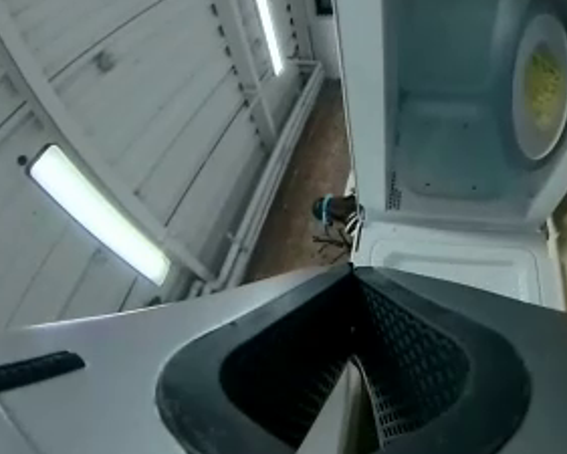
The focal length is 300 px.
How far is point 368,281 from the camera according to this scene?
10.3cm

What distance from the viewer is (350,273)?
0.359 feet

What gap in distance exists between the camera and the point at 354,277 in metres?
0.109

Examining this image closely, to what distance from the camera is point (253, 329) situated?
7.9 cm
